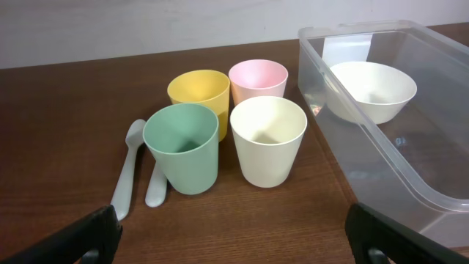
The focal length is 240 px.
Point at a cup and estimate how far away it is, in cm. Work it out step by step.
Pixel: (267, 119)
Endpoints: (263, 96), (281, 182)
Span in pixels = sqrt((281 - 263)**2 + (182 - 96)**2) = 88 px
True span ~ 9.8 cm
Distance = focal length * true span / span in pixels = 240 * 9.8 / 88 = 26.7 cm
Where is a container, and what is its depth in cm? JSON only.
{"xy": [423, 169], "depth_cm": 28.2}
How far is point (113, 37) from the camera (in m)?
0.552
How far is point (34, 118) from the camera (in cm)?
40.8
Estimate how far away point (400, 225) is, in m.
0.073
